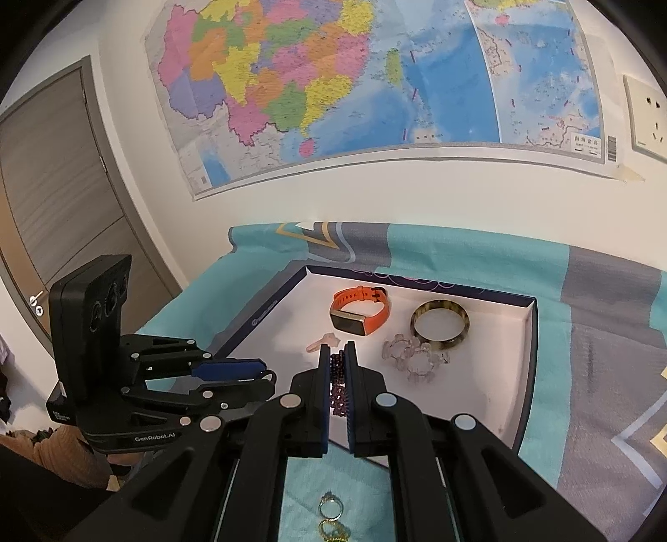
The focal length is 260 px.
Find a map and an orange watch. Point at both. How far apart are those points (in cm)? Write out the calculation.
Map: at (262, 85), depth ≈ 30.7 cm
Orange watch: at (357, 324), depth ≈ 25.7 cm
Difference across the image ≈ 39.2 cm
Depth difference = 30.7 - 25.7 = 5.0 cm
Straight-line distance = √(difference across the image² + depth difference²) = √(39.2² + 5.0²) = 39.5 cm
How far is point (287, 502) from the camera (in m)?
0.15
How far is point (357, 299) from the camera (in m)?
0.31
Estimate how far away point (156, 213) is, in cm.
101.4
